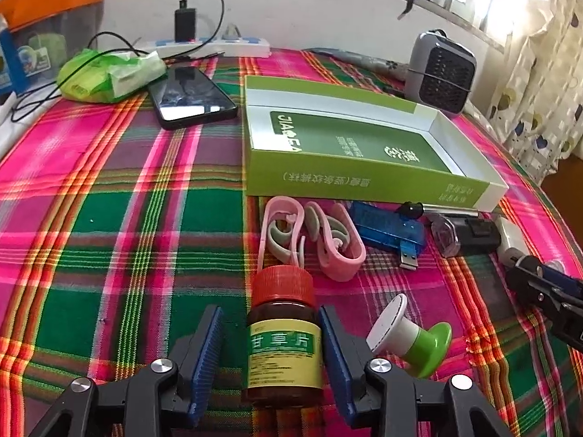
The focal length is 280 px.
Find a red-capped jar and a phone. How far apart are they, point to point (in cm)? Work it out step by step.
Red-capped jar: pixel (285, 338), depth ≈ 9.4 cm
Phone: pixel (186, 97), depth ≈ 25.5 cm
Difference in the image plane ≈ 20.3 cm
Depth difference = 25.5 − 9.4 = 16.1 cm
Straight-line distance = √(difference in the image plane² + depth difference²) = √(20.3² + 16.1²) = 25.9 cm
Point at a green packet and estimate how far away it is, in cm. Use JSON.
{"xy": [111, 77], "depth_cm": 22.7}
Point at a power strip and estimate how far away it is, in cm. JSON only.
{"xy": [242, 47], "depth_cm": 40.2}
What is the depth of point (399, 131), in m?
0.28
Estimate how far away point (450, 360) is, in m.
0.12
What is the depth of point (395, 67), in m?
0.44
